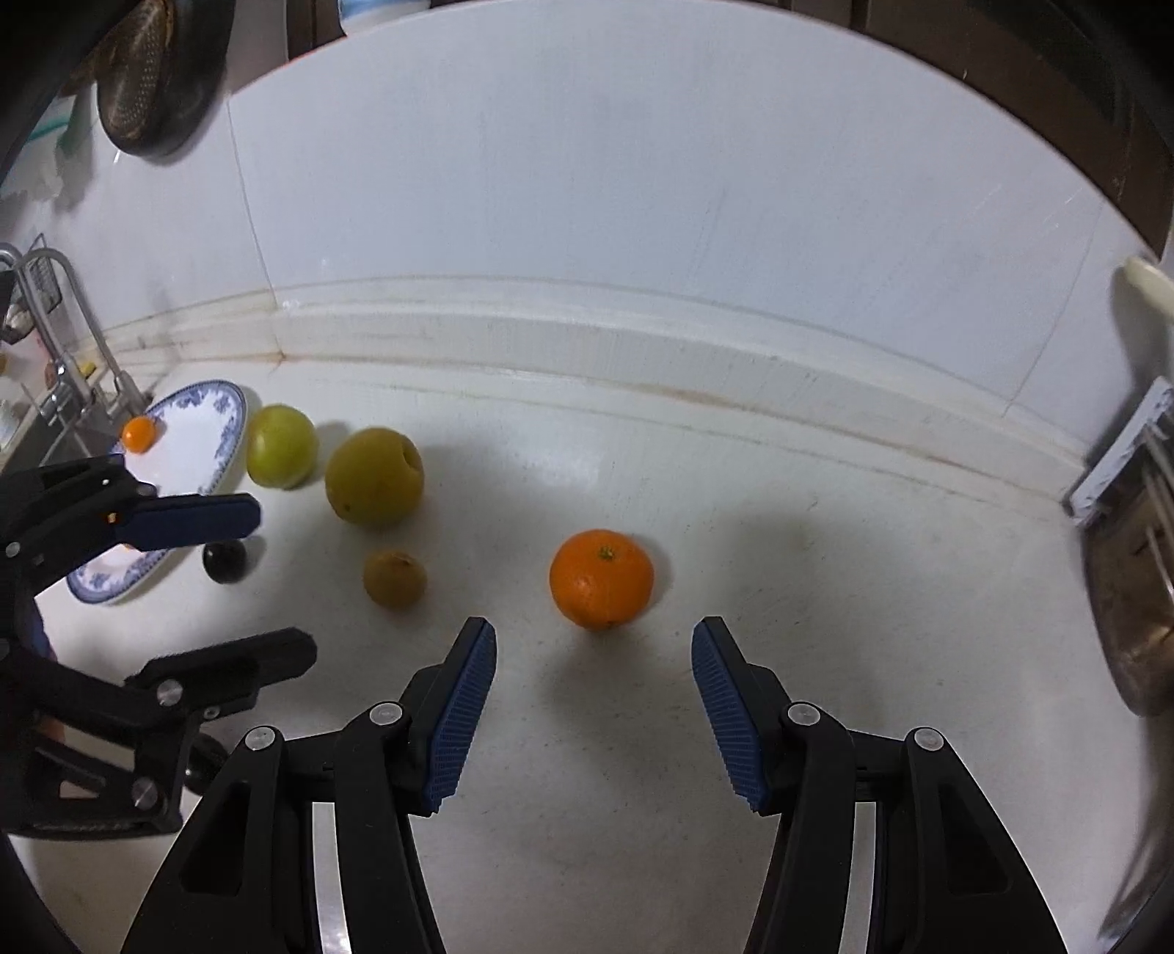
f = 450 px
Q: Would you say the orange near column 602, row 578 is wider than 1 inch? Answer yes or no.
A: Yes
Q: What's the camera's distance to the orange near column 602, row 578?
A: 6 inches
Q: What's the depth of the dark round fruit near column 224, row 562 in this frame?
A: 7 inches
Q: Estimate how far the orange near column 602, row 578 lies from the dark round fruit near column 224, row 562 in the physical scene.
A: 8 inches
